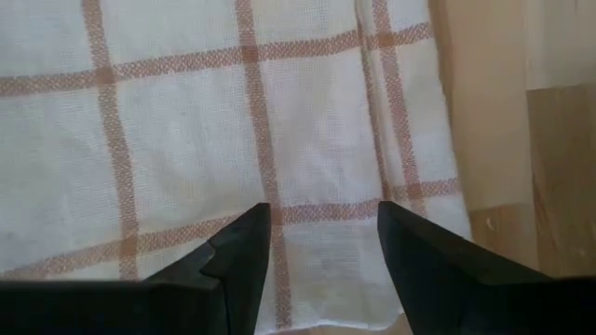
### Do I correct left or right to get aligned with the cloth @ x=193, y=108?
left

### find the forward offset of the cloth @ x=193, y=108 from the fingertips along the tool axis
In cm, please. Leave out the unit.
2.4

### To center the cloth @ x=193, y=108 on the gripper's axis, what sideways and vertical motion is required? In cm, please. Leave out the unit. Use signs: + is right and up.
[-5.2, 3.6]

